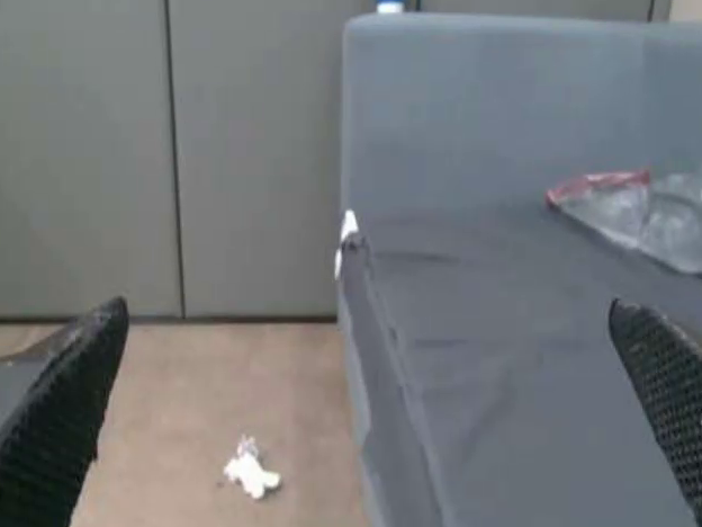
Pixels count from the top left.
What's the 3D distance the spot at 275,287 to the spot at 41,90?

roughly 0.66m

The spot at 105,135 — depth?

roughly 1.31m

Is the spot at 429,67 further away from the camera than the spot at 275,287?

nope

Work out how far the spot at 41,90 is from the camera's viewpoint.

roughly 1.27m

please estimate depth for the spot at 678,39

roughly 1.12m

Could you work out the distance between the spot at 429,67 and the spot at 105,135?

roughly 0.77m

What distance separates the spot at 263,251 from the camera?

roughly 1.43m

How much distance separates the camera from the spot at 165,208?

roughly 1.37m

